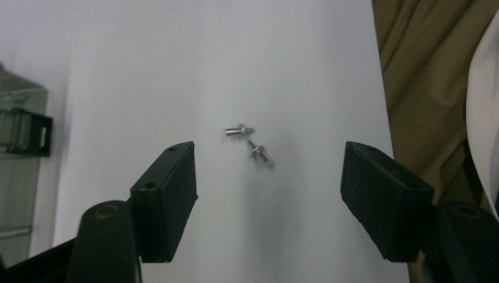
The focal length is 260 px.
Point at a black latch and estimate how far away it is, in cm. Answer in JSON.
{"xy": [20, 136], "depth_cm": 15.0}
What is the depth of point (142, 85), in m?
0.173
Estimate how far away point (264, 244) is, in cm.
14.3
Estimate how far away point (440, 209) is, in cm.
6.5
